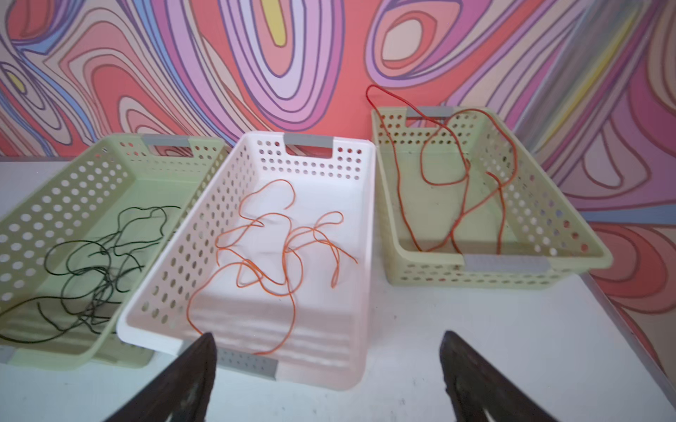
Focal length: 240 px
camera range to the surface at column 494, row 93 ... 42 centimetres.
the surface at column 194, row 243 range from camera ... 28 centimetres.
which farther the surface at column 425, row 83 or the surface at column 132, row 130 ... The surface at column 132, row 130.
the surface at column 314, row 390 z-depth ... 24 centimetres.
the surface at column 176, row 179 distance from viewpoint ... 43 centimetres.
